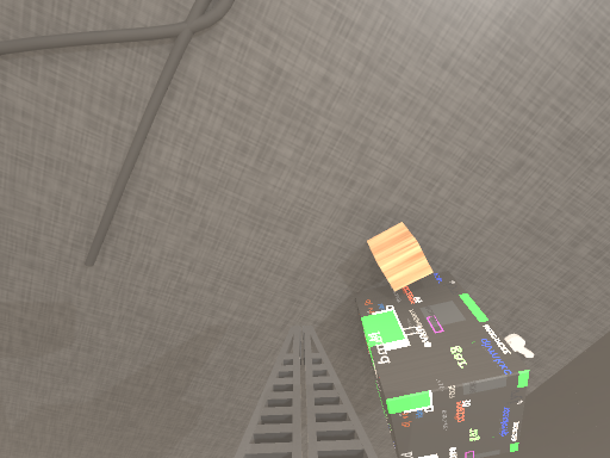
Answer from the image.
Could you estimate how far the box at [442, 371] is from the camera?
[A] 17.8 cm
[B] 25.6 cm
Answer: A
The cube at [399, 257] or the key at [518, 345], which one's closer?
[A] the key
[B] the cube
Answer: B
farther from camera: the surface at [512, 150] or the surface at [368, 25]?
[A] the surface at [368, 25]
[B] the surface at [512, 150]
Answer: B
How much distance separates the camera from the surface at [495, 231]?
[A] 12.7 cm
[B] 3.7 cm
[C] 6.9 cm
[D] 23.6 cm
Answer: D
